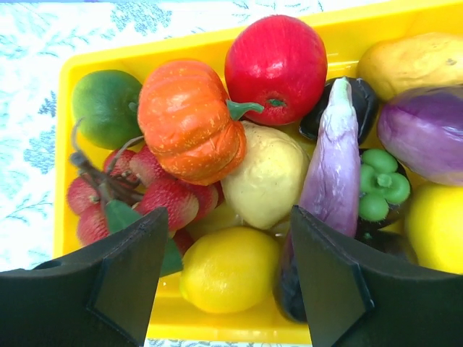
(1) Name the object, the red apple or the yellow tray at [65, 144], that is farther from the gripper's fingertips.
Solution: yellow tray
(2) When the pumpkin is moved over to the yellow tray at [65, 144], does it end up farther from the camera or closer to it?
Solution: farther
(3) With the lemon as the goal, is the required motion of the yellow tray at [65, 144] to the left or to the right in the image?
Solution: right
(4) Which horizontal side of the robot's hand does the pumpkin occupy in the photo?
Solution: left
